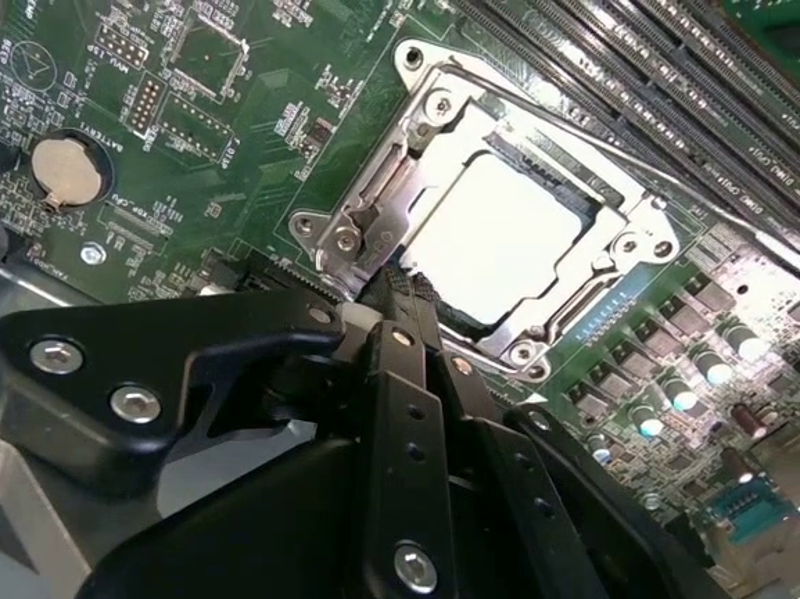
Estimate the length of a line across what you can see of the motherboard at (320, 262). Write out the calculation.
Physical size ≈ 23.7 cm
Opposite edges: (29, 262), (784, 262)
Size in pixels = 784 - 29 = 755 px
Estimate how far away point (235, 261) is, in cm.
16.3
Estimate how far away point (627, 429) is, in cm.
20.3
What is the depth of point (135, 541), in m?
0.059
